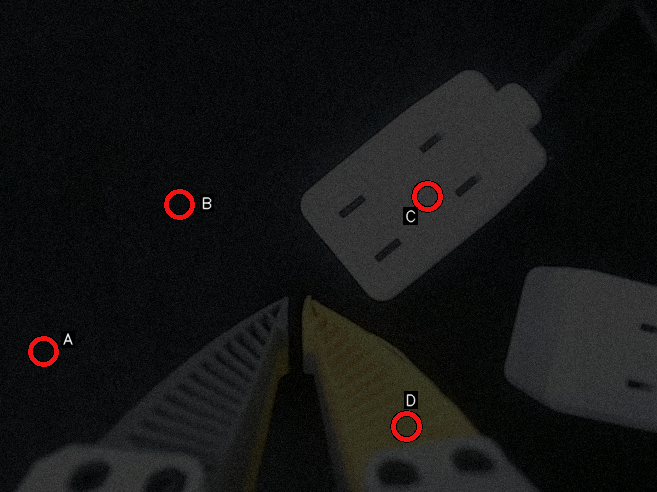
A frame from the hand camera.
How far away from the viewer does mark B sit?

12.0 centimetres.

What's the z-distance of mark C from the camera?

9.7 centimetres.

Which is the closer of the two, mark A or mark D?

Mark D.

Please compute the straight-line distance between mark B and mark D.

7.7 centimetres.

